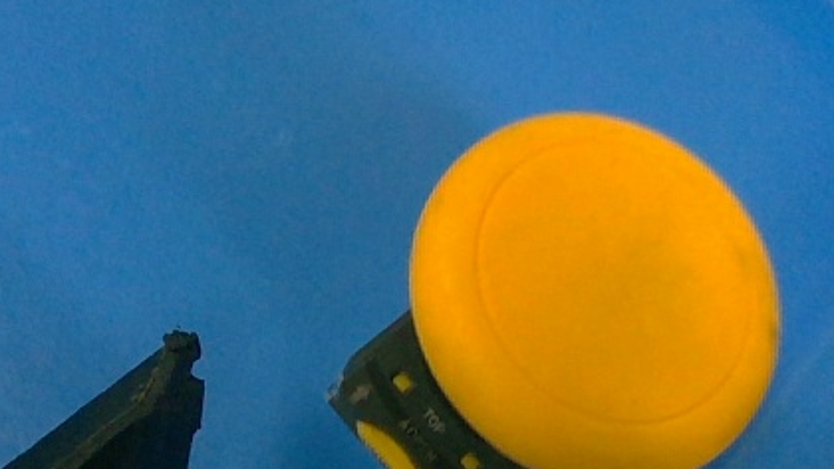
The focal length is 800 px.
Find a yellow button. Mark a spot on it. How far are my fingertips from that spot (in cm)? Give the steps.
Where the fingertips would meet: pixel (517, 378), depth ≈ 10.1 cm
Yellow button: pixel (596, 299), depth ≈ 7.6 cm
Forward = object depth - fingertip depth = 7.6 - 10.1 = -2.5 cm
Right of the fingertips ≈ 0.5 cm
Down from the fingertips ≈ -1.3 cm
Straight-line distance = √(forward² + right² + down²) = √((-2.5)² + 0.5² + (-1.3)²) = 2.9 cm
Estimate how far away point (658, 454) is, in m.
0.072
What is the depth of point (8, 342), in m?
0.132
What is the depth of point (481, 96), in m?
0.175
